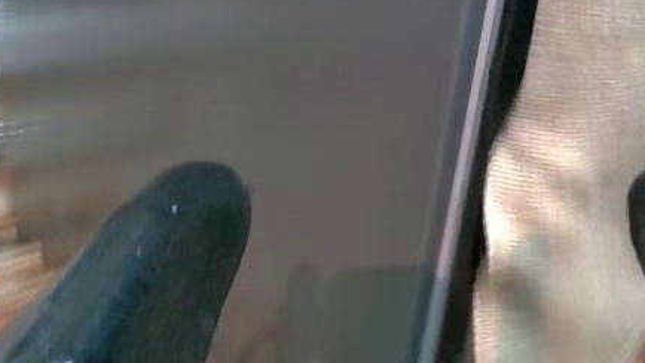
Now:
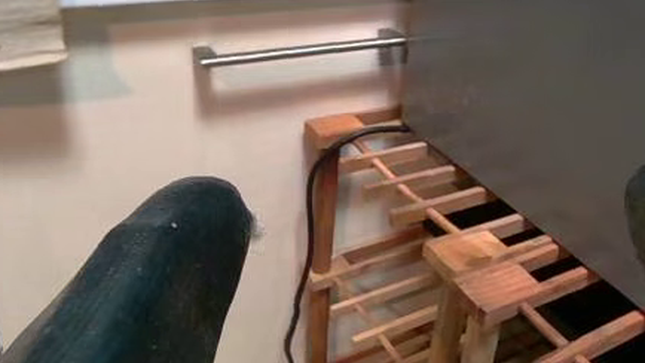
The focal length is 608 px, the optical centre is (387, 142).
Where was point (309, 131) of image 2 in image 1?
out of view
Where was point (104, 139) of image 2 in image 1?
out of view
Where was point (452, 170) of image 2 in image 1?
hidden
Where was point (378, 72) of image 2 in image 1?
out of view
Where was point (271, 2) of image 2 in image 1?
out of view
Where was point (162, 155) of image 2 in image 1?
out of view
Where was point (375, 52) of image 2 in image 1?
out of view
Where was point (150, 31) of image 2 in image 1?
out of view
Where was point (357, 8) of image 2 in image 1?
out of view
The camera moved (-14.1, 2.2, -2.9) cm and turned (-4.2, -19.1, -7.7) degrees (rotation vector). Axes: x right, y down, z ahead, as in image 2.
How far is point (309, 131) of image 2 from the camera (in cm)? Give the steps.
Same point in image 1: out of view, so can't triangulate
Estimated depth ~ 57.8 cm
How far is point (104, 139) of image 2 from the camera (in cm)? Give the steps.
Same point in image 1: out of view, so can't triangulate
Estimated depth ~ 48.7 cm
